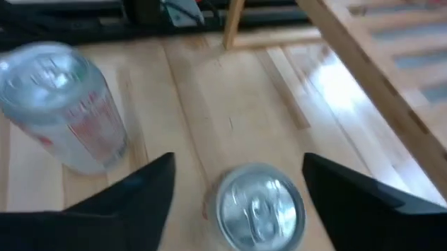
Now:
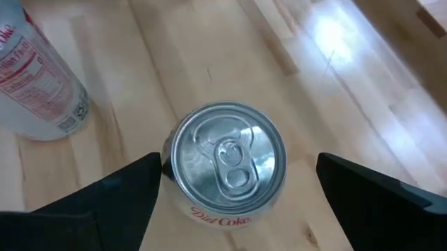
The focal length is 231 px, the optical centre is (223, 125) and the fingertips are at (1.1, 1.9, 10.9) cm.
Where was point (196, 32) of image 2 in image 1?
[222, 85]
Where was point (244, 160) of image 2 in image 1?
[272, 215]
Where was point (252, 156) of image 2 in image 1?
[278, 210]
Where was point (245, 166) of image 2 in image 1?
[273, 219]
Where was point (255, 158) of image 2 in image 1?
[280, 211]
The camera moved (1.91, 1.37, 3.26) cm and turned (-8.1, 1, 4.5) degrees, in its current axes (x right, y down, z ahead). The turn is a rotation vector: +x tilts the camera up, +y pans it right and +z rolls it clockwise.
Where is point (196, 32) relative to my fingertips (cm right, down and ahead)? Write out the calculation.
In image 1: (222, 85)
Lens distortion: small
Corrected for the turn = (222, 85) rotated by (8.1, -1, -4.5) degrees = (213, 51)
Disparity in y = 51 − 32 = 19 px
Pixels from centre = 51 − 125 = -74 px
Depth = (focal length × move down − pixels from centre × move ahead) / disparity = (231 × 1.37 − (-74) × 3.26) / 19 = (316.47 − (-241.24)) / 19 = 557.71 / 19 = 29.4 cm
Right of the camera = (x − centre x) × depth / focal length = (196 − 223) × 29.4 / 231 = -3.4 cm
Down from the camera = (y − centre y) × depth / focal length = (32 − 125) × 29.4 / 231 = -11.8 cm
Offset = (right, down, depth) − fingertips = (-3.4, -11.8, 29.4) − (1.1, 1.9, 10.9) = (-4.5, -13.7, 18.5) cm
Would closing now pinch that exact spot? no
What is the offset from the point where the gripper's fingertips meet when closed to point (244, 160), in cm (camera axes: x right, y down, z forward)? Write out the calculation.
In image 1: (272, 215)
Lens distortion: small
Corrected for the turn = (272, 215) rotated by (8.1, -1, -4.5) degrees = (271, 175)
Disparity in x = 271 − 244 = 27 px
Pixels from centre = 271 − 223 = 48 px
Depth = (focal length × move right − pixels from centre × move ahead) / disparity = (231 × 1.91 − 48 × 3.26) / 27 = (441.21 − 156.48) / 27 = 284.73 / 27 = 10.5 cm
Right of the camera = (x − centre x) × depth / focal length = (244 − 223) × 10.5 / 231 = 1.0 cm
Down from the camera = (y − centre y) × depth / focal length = (160 − 125) × 10.5 / 231 = 1.6 cm
Offset = (right, down, depth) − fingertips = (1.0, 1.6, 10.5) − (1.1, 1.9, 10.9) = (-0.1, -0.3, -0.4) cm
Would closing now pinch that exact spot? yes
